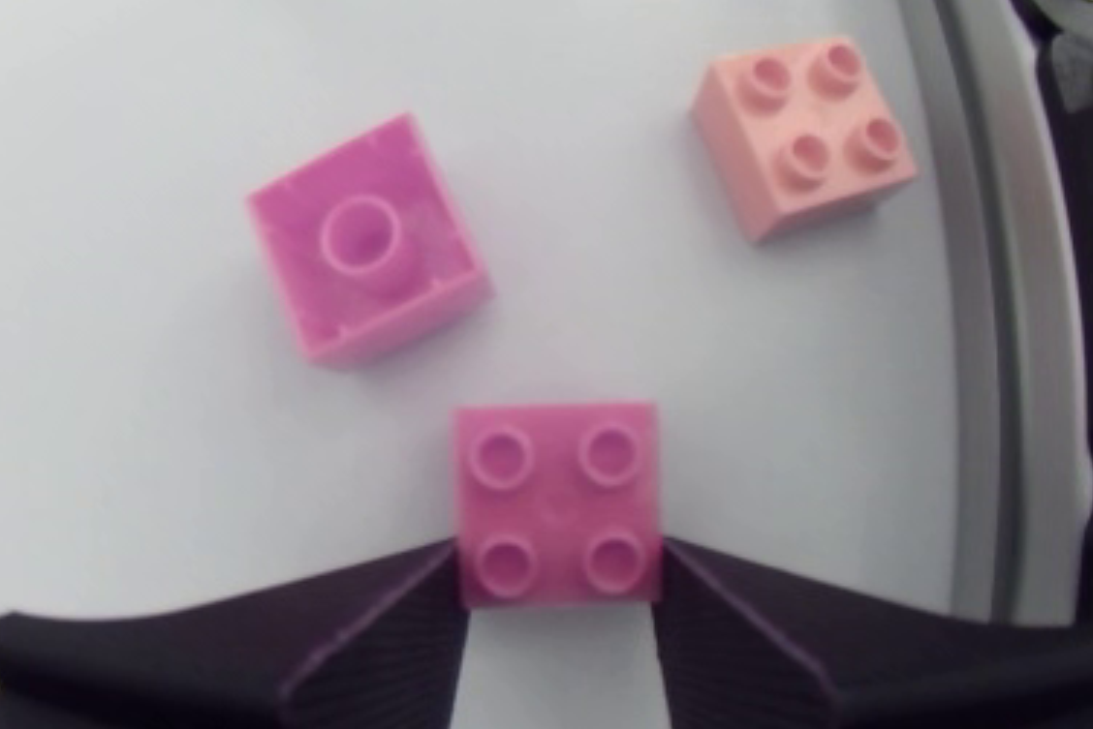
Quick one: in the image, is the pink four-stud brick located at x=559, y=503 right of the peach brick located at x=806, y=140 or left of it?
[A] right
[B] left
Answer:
[B] left
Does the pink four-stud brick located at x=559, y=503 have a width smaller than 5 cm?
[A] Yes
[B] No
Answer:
[A] Yes
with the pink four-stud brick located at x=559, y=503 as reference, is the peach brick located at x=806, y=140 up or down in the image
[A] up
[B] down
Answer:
[A] up
